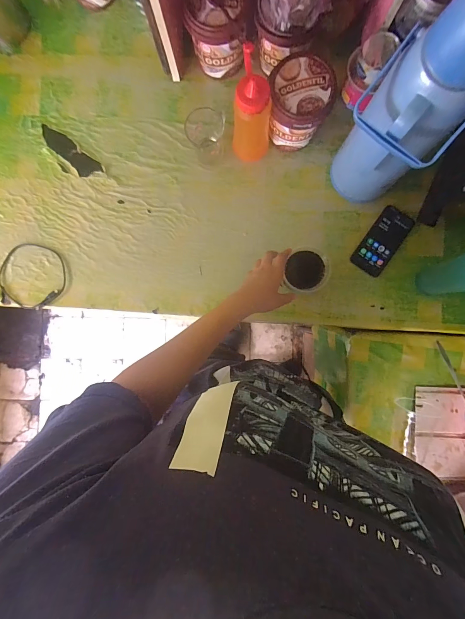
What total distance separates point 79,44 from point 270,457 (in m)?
0.986

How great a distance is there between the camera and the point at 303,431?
231 millimetres

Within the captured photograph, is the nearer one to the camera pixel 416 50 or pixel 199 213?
pixel 416 50

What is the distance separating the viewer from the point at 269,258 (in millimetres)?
516

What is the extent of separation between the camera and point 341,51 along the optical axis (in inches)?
25.93

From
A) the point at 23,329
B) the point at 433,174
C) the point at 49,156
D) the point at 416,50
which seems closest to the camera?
the point at 416,50

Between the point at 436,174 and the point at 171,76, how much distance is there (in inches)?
25.15

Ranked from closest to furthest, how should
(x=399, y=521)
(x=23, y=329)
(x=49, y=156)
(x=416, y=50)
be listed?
(x=399, y=521) → (x=416, y=50) → (x=49, y=156) → (x=23, y=329)

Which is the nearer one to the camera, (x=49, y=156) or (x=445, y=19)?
(x=445, y=19)

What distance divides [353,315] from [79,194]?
69.3cm

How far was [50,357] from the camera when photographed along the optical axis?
147.5 cm

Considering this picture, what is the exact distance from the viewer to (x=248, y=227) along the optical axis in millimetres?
684

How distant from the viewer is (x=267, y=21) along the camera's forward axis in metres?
0.562

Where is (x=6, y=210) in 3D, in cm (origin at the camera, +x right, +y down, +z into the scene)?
(-53.8, -23.6, 70.5)

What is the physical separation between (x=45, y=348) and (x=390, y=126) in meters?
1.632

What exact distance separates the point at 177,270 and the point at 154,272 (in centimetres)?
5.5

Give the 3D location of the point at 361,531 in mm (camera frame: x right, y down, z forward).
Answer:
(75, 129, 172)

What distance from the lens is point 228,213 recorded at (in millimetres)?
689

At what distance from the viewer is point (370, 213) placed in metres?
0.673

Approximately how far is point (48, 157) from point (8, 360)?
47.80 inches

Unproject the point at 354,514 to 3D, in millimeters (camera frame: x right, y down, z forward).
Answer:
(74, 124, 179)

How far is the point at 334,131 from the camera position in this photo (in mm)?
659

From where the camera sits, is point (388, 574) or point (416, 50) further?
point (416, 50)
